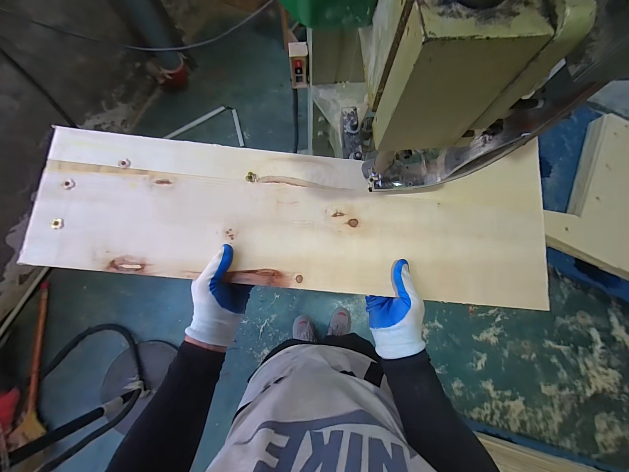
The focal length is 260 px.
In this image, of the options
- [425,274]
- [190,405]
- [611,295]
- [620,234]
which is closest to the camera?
[190,405]

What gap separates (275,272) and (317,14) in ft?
1.030

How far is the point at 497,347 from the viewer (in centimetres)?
133.3

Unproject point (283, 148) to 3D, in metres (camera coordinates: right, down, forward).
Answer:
(-0.191, -0.550, 1.655)

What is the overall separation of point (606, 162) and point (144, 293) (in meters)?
2.439

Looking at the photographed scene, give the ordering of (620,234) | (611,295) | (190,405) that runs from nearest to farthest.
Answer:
(190,405) → (620,234) → (611,295)

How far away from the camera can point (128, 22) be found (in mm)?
1347

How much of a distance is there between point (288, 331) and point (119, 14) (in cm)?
179.3

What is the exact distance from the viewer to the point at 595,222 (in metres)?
1.196

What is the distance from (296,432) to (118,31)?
1869 mm

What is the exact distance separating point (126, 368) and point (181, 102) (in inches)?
61.66

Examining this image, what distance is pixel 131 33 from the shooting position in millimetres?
1377

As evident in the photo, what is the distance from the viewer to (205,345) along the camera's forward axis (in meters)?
0.375

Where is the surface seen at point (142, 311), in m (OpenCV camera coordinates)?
(-0.885, 0.391, 1.362)

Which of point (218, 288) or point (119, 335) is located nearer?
point (218, 288)

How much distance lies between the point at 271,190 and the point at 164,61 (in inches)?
62.78

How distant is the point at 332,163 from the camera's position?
1.442 ft

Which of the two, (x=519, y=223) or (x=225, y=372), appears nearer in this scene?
(x=519, y=223)

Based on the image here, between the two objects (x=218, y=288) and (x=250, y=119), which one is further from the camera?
(x=250, y=119)

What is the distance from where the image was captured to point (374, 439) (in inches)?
11.34

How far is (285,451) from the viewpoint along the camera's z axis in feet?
0.832

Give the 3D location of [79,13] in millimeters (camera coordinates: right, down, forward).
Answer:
(-1014, -957, 1140)

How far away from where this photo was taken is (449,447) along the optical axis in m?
0.324
